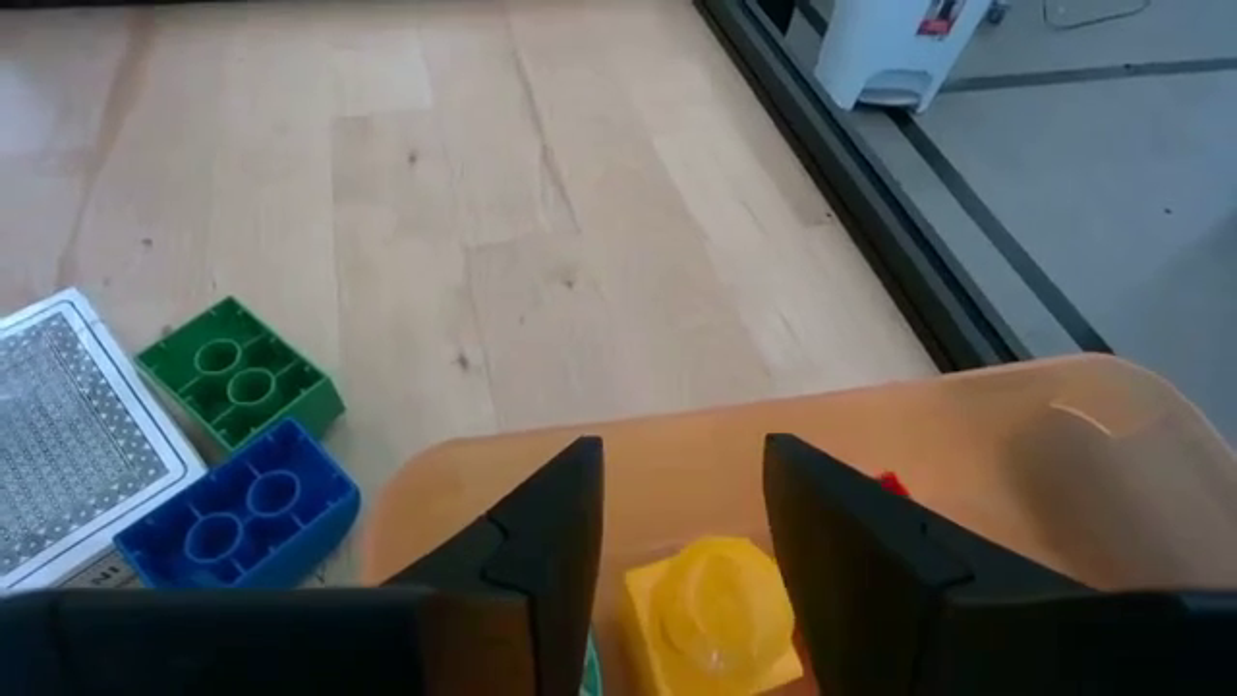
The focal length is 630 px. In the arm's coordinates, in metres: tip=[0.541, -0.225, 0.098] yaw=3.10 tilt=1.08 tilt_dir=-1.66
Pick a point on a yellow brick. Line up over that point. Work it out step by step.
Yellow brick: pixel (712, 609)
Where the gripper would land: (654, 548)
Offset right in the picture ≈ 0.009 m
Offset up in the picture ≈ -0.017 m
Picture right, in the arm's axes = (cos(yaw), sin(yaw)) = (cos(3.10), sin(3.10)) = (-0.999, 0.042)
Picture up, in the arm's axes = (-sin(yaw), cos(yaw)) = (-0.042, -0.999)
Move = offset right * picture right + offset up * picture up = 0.009 * (-0.999, 0.042) + (-0.017) * (-0.042, -0.999) = (-0.008, 0.017) m
Goal = tip + move = (0.541, -0.225) + (-0.008, 0.017) = (0.533, -0.208) m
Distance to move = sqrt((-0.008)^2 + 0.017^2) = 0.019 m
Lined up before the move (within 0.02 m)? 0.019 < 0.02, so yes
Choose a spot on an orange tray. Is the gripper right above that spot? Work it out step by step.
Orange tray: pixel (1006, 416)
Where the gripper would land: (654, 548)
Offset right in the picture ≈ 0.096 m
Offset up in the picture ≈ 0.038 m
Picture right, in the arm's axes = (cos(yaw), sin(yaw)) = (cos(3.10), sin(3.10)) = (-0.999, 0.042)
Picture up, in the arm's axes = (-sin(yaw), cos(yaw)) = (-0.042, -0.999)
Move = offset right * picture right + offset up * picture up = 0.096 * (-0.999, 0.042) + 0.038 * (-0.042, -0.999) = (-0.098, -0.034) m
Goal = tip + move = (0.541, -0.225) + (-0.098, -0.034) = (0.443, -0.259) m
Distance to move = sqrt((-0.098)^2 + (-0.034)^2) = 0.104 m
Lined up (within 0.02 m)? 0.104 >= 0.02, so no
